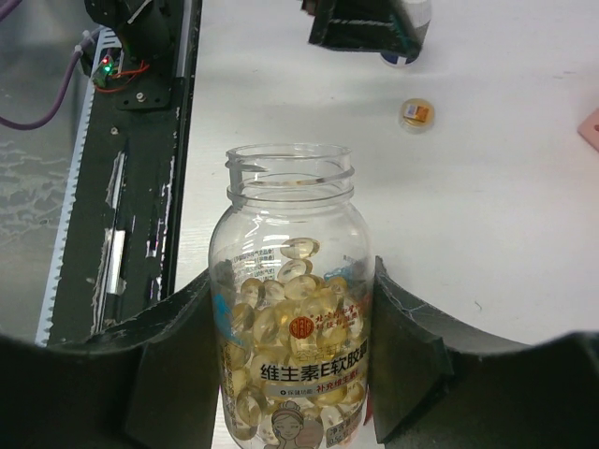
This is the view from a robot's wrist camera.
The distance between the camera and the surface at column 332, row 177 comes out to 89mm.
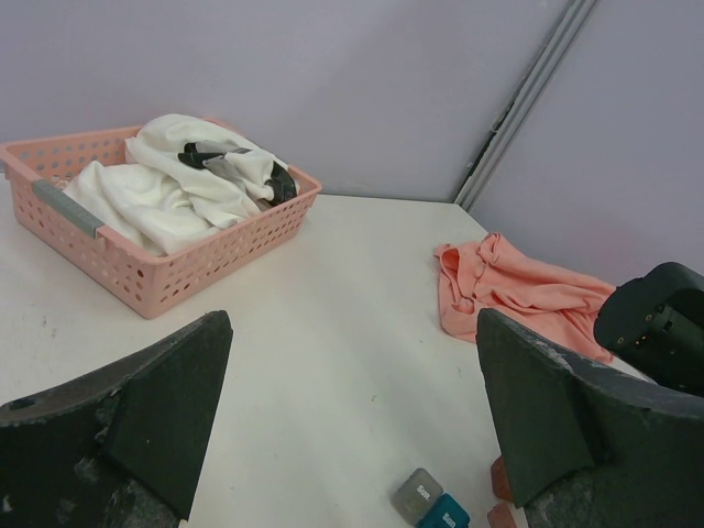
The distance between the camera and the surface at column 77, row 220 comes out to 369mm.
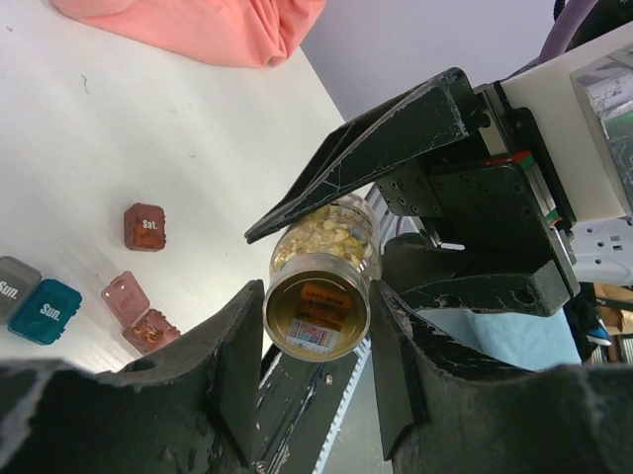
The distance between the camera and the surface at column 277, row 75 comes out to 549mm.
